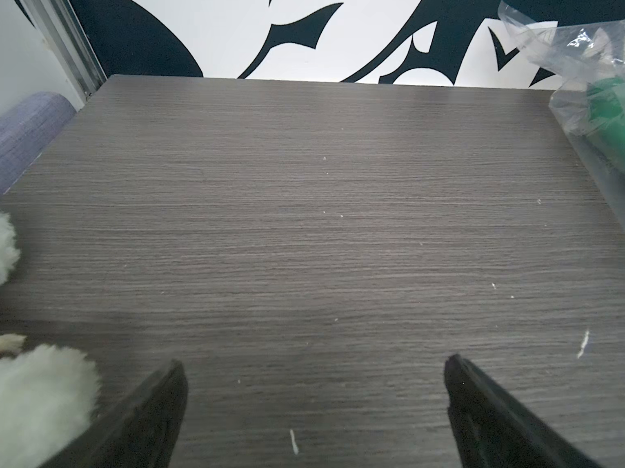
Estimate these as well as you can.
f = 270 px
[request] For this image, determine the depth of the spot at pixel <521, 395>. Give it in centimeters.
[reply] 15.9 centimeters.
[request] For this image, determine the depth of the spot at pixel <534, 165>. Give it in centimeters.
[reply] 30.0 centimeters.
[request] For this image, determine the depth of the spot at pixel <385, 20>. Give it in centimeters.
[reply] 35.4 centimeters.
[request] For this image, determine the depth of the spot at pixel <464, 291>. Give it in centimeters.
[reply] 19.7 centimeters.
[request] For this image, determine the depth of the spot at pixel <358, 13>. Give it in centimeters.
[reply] 34.7 centimeters.
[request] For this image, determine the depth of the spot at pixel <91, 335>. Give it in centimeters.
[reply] 16.0 centimeters.
